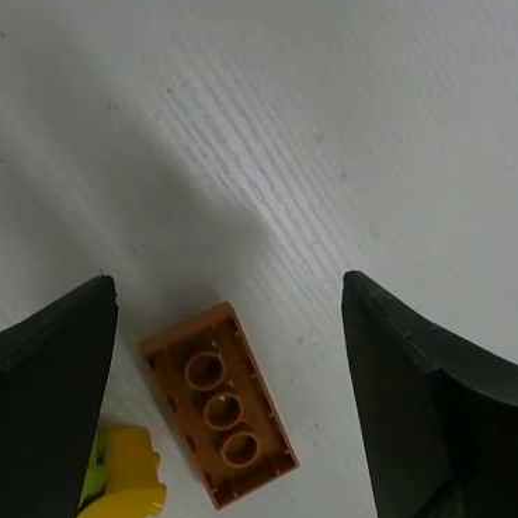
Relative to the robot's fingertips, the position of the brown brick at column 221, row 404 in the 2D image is lower.
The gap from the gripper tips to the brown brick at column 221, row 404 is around 53 mm.
